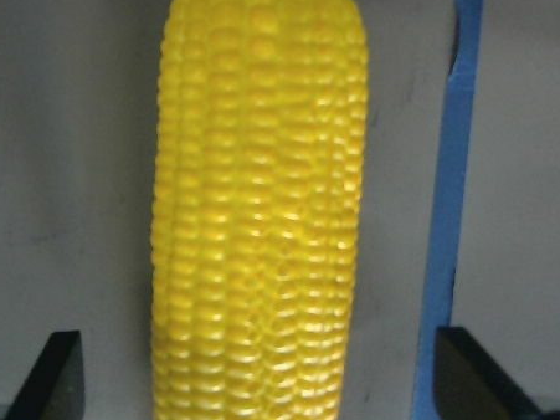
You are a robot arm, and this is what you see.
**on the wrist cam picture how far up or down is the corn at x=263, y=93 from where the fingers aim
A: down by 0.070 m
B: up by 0.070 m**
B: up by 0.070 m

